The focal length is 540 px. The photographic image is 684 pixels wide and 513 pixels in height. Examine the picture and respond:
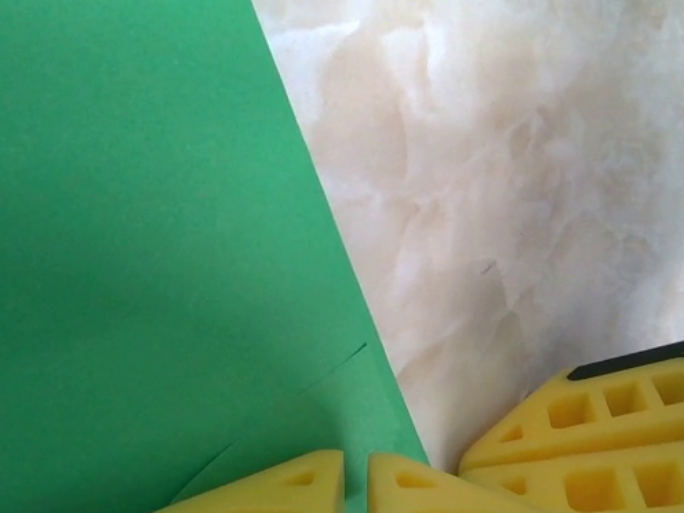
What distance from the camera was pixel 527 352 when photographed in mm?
139

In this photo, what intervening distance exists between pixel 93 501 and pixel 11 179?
41 millimetres

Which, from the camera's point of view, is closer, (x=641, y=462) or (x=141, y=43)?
(x=141, y=43)

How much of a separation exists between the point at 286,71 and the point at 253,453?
0.197 feet

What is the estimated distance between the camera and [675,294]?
0.20m

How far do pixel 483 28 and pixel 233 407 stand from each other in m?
0.09

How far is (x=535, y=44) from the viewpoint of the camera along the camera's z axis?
0.13m

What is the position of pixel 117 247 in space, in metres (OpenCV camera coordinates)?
(-0.028, -0.001, 0.068)

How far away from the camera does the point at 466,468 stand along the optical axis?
116mm

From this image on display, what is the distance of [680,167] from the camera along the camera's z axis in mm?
193

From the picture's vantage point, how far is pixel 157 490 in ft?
0.24

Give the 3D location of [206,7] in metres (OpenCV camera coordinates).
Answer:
(-0.018, -0.033, 0.074)

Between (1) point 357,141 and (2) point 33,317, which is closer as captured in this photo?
(2) point 33,317

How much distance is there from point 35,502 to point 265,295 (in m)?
0.04

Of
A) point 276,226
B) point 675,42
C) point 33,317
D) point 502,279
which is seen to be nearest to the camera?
point 33,317

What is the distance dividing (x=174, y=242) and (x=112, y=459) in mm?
30

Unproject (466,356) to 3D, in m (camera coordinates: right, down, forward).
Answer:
(0.029, 0.023, 0.122)

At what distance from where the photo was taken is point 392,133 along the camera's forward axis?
3.97 inches

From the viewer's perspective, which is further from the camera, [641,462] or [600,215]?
[600,215]

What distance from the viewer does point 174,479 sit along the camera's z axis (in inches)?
3.00

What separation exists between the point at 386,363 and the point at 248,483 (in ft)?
0.12

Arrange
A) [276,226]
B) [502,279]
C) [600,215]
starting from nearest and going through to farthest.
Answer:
[276,226] < [502,279] < [600,215]

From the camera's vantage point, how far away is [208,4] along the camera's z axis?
74 millimetres
